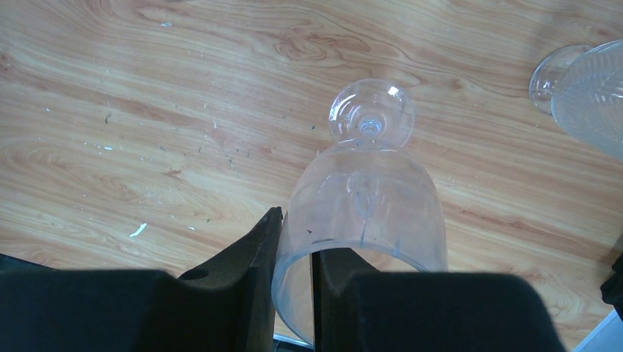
The camera sees the spot at (599, 134) at a depth of 185 millimeters.
Out of the spot at (35, 193) and the spot at (362, 218), closest to the camera is the spot at (362, 218).
In the real scene, the spot at (443, 191) and the spot at (535, 42) are separated by 145 millimeters, point to point.
The spot at (275, 140) has a depth from the camera of 310 millimeters.
The straight-line distance between the spot at (599, 134) and the spot at (35, 193) is 539 millimeters.
Comparing the spot at (443, 191) with the spot at (535, 42), the object at greater depth is the spot at (443, 191).
Seen from the camera, the spot at (20, 72) lies at a depth of 313 millimeters.
Measured point to point, the spot at (275, 140) and the spot at (362, 218) are 218 millimeters apart.
